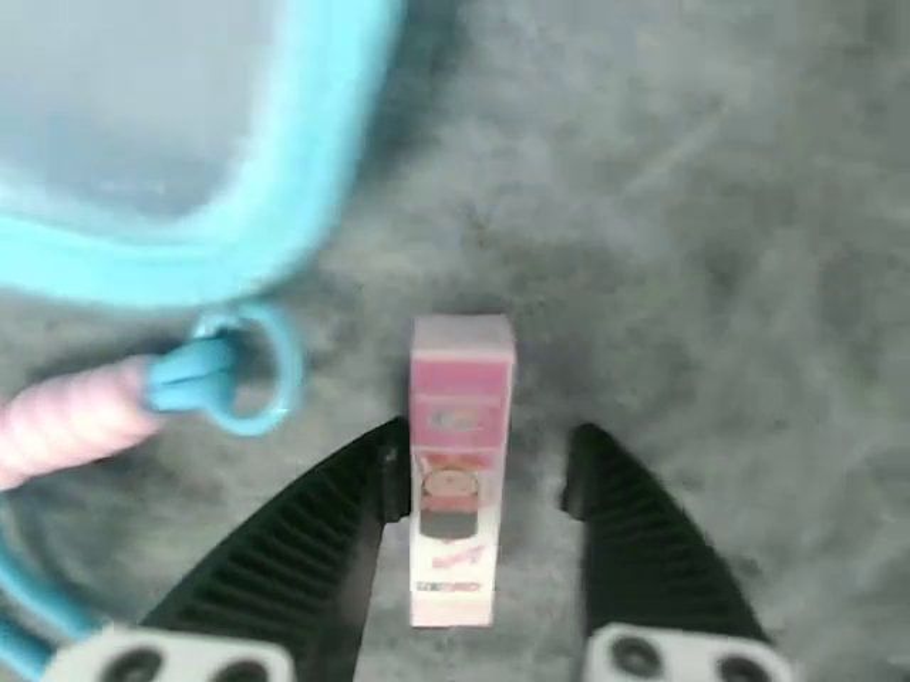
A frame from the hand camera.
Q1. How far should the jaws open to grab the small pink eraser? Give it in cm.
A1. 1.6cm

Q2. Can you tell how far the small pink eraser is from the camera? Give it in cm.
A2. 11.2cm

